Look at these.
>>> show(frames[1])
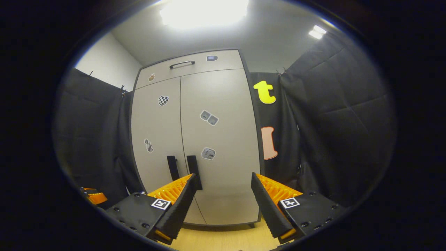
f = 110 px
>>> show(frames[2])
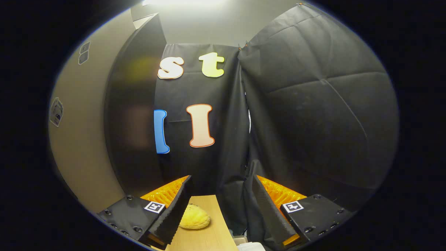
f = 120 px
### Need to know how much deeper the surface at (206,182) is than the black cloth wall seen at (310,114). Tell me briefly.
It's 17.5 inches farther away.

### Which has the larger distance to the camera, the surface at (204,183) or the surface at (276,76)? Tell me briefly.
The surface at (204,183) is the farther one.

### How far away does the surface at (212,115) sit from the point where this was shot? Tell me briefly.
I'd say 30.9 inches.

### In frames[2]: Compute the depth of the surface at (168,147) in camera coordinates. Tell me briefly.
The camera is 25.9 inches from the surface at (168,147).

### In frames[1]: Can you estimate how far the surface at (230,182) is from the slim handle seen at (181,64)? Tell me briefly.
About 22.4 inches apart.

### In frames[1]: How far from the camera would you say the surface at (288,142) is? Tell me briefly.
Maybe 35.2 inches.

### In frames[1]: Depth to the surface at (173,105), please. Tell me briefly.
About 14.4 inches from the camera.

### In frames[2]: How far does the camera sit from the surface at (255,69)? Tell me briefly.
It's roughly 25.3 inches from the lens.

